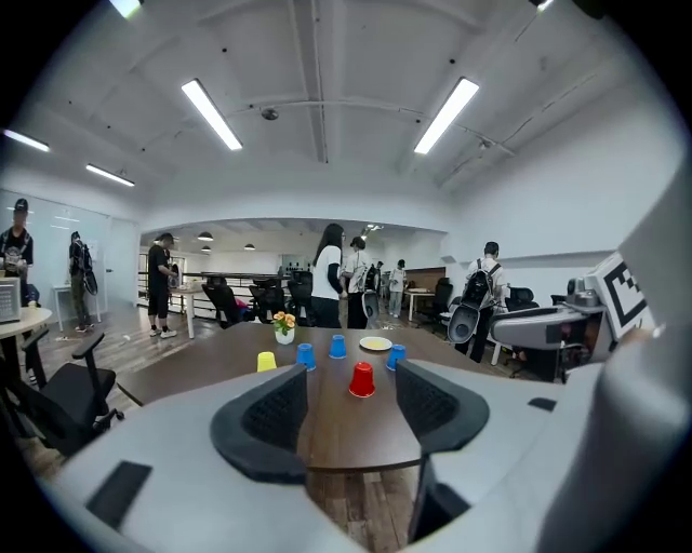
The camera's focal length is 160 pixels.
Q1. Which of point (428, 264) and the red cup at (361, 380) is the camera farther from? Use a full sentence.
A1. Of point (428, 264) and the red cup at (361, 380), the one farther from the camera is point (428, 264).

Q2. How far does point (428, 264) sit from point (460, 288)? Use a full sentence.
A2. The distance of point (460, 288) from point (428, 264) is about 4.0 ft.

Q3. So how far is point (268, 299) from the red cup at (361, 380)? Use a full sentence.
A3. distance from point (268, 299) to the red cup at (361, 380) is roughly 6.7 ft

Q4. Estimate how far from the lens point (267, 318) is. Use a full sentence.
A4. Relative to the camera, point (267, 318) sits at a depth of 7.1 ft.

